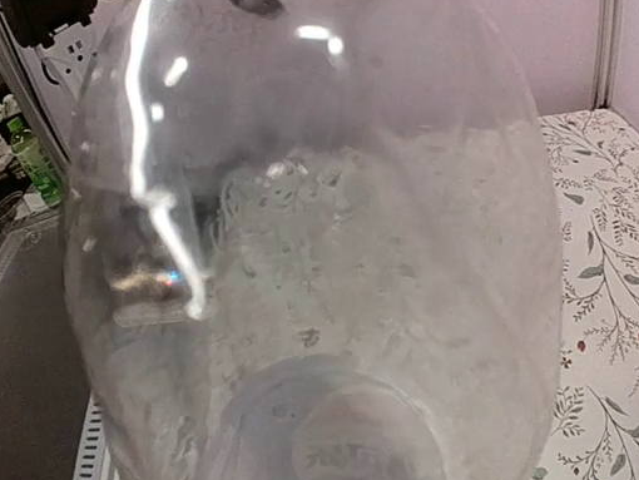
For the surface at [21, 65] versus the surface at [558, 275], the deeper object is the surface at [21, 65].
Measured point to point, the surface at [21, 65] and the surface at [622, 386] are 937 mm apart.
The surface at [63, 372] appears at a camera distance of 467 mm.
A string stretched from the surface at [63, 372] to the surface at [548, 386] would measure 556 mm.
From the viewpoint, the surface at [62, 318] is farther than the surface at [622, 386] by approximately 230 mm.
